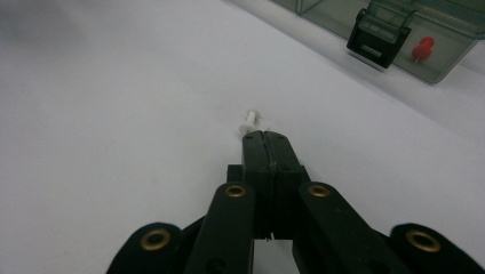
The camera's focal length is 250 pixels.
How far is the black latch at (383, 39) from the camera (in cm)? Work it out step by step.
Physical size ≈ 2.7 cm
Endpoints: (355, 23), (399, 49)
Size in pixels = √((399 − 355)² + (49 − 23)²) = 51 px
Distance = focal length × physical size ÷ size in pixels = 250 × 2.7 ÷ 51 = 13.2 cm
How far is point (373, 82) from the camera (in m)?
0.140
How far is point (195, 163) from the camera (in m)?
0.119
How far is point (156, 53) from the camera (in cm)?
16.2
